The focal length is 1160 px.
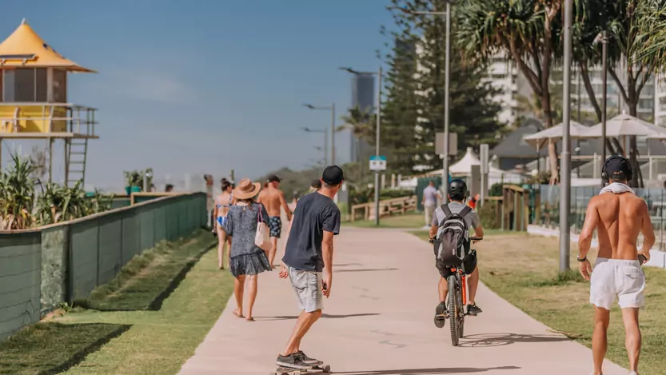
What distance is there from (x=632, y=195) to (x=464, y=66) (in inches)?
1346

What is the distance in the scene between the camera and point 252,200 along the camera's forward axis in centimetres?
1355

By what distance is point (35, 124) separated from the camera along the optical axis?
150 feet

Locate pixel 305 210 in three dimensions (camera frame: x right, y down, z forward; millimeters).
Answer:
(-232, 192, 9594)

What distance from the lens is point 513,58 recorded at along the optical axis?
137ft

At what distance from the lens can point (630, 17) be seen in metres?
39.3

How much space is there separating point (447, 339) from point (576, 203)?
16.7 metres

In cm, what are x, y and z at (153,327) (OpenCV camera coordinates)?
(-202, 158, 1307)

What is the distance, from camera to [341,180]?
9617 millimetres

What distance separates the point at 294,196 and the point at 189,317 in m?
15.1

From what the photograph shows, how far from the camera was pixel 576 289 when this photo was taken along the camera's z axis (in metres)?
17.8

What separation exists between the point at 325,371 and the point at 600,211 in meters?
2.67

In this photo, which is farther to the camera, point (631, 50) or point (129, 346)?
point (631, 50)

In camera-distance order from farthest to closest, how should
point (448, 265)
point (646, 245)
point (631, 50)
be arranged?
point (631, 50)
point (448, 265)
point (646, 245)

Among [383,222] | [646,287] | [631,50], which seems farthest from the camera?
[383,222]

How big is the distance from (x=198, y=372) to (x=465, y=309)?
4872mm

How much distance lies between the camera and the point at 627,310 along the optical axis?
8.58m

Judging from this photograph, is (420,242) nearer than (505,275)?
No

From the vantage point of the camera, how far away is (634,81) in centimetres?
3916

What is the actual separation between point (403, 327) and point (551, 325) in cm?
183

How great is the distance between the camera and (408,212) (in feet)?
199

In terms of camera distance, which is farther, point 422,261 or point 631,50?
point 631,50

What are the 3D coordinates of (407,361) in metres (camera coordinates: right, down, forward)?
(0.66, 1.54, 10.29)
